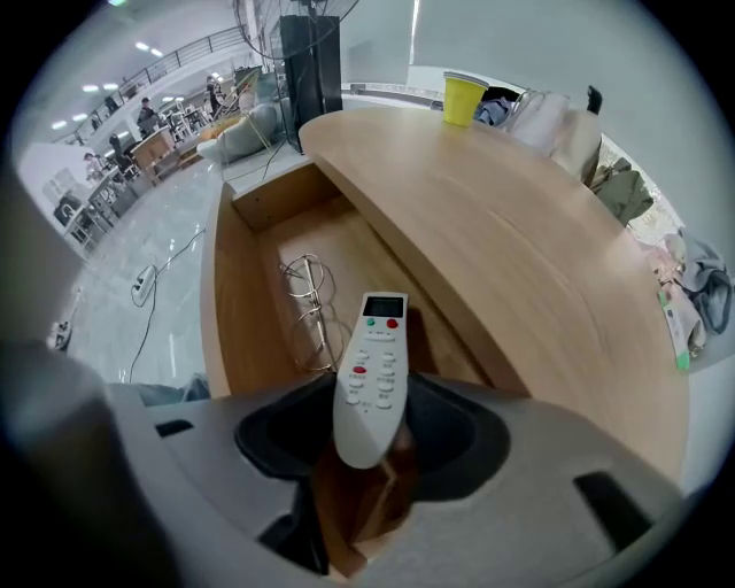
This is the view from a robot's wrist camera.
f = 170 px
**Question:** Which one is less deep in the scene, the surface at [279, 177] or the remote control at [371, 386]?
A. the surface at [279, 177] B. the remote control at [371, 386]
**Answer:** B.

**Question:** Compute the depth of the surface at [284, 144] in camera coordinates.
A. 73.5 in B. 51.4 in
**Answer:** B.

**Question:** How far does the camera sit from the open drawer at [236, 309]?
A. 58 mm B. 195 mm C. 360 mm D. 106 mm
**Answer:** D.

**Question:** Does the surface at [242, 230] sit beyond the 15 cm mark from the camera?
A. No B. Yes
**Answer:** B.

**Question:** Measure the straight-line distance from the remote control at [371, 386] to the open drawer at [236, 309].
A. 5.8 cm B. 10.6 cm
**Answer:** B.

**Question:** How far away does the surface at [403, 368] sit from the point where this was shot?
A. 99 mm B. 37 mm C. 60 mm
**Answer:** A.

